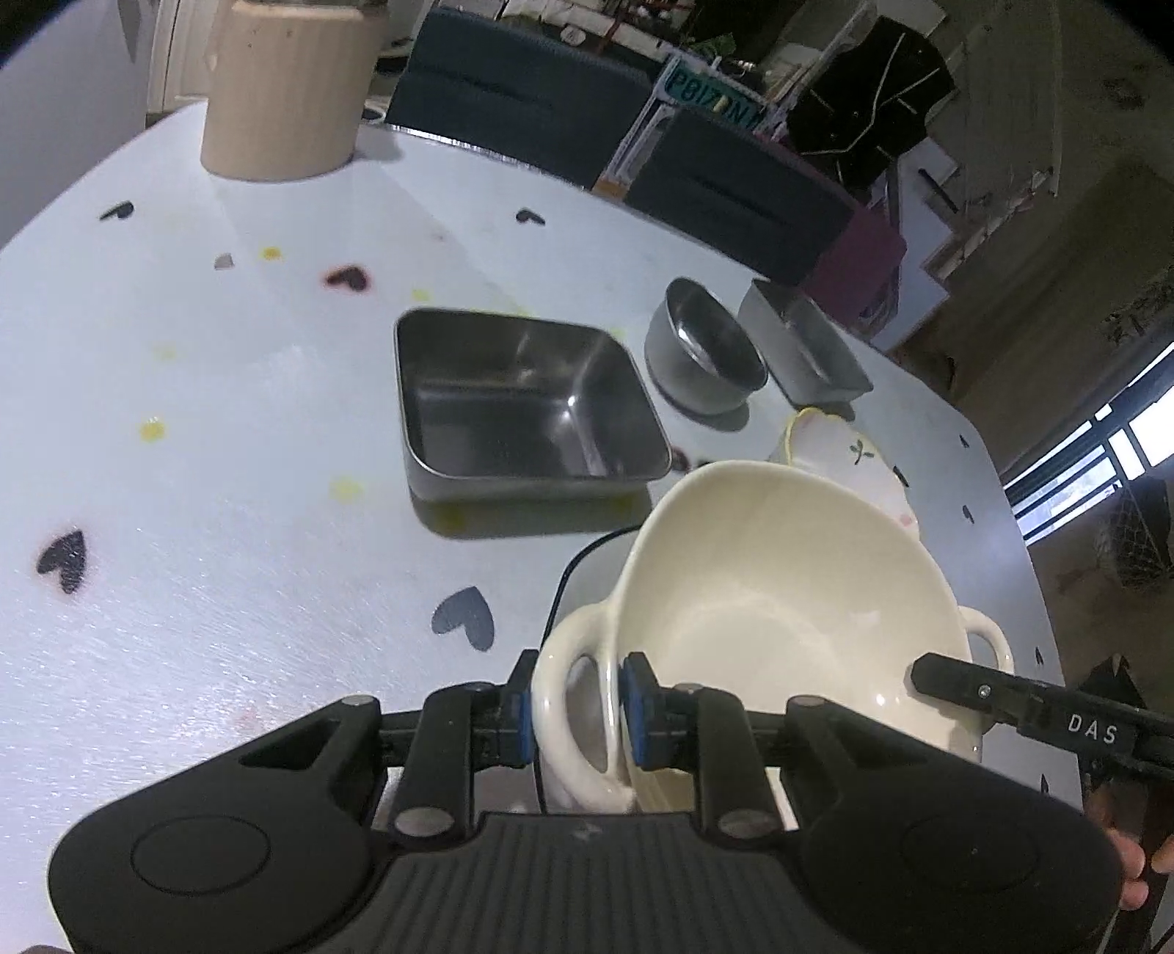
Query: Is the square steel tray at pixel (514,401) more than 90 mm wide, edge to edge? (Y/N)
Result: Y
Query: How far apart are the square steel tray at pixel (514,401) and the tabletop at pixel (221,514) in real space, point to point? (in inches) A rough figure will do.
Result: The Euclidean distance from the square steel tray at pixel (514,401) to the tabletop at pixel (221,514) measures 7 in.
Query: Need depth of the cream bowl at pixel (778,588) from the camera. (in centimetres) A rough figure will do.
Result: The cream bowl at pixel (778,588) sits 21 cm from the camera.
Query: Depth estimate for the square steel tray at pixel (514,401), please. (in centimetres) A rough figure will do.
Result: From the lens, the square steel tray at pixel (514,401) is about 31 cm away.
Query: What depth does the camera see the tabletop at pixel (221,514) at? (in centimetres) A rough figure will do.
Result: Relative to the camera, the tabletop at pixel (221,514) sits at a depth of 20 cm.
